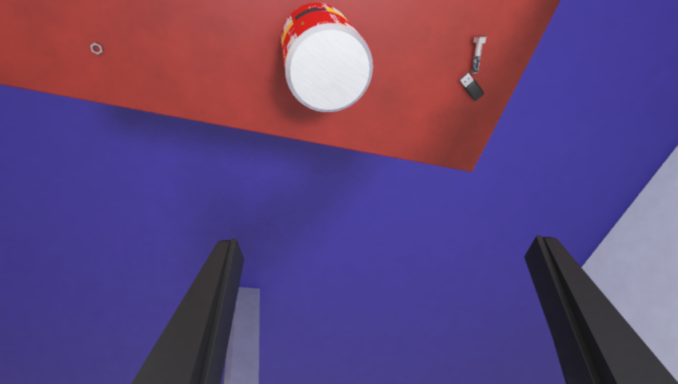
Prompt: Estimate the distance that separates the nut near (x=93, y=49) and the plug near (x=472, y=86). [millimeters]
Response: 404 millimeters

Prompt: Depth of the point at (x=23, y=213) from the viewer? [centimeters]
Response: 120.9 centimeters

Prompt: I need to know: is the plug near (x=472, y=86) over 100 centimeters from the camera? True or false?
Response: false

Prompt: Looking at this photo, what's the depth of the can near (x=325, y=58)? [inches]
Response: 12.8 inches

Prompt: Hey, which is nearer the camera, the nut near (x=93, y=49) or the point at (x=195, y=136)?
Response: the nut near (x=93, y=49)

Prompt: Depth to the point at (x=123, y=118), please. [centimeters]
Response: 109.9 centimeters

